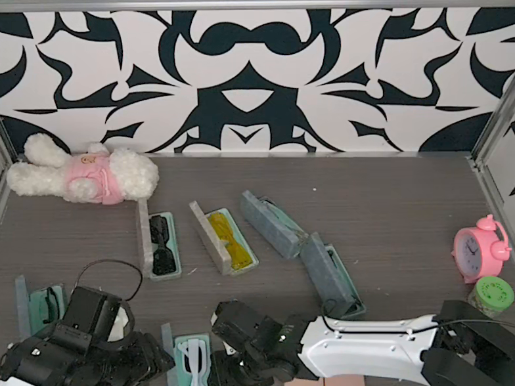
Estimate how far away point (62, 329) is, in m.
0.616
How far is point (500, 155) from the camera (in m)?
1.219
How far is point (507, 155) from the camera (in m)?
1.202
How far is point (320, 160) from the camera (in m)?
1.234
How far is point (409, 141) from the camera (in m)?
1.249
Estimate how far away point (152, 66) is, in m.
1.081
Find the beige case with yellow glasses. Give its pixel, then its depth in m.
(226, 242), 1.048 m
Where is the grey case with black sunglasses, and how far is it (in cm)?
(159, 253), 102.8 cm
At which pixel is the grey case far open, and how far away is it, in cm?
(289, 238), 98.1 cm
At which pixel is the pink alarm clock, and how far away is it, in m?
(479, 251), 0.944 m
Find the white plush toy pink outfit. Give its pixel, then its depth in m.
(109, 177), 1.069 m
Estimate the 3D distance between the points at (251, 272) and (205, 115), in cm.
39.9
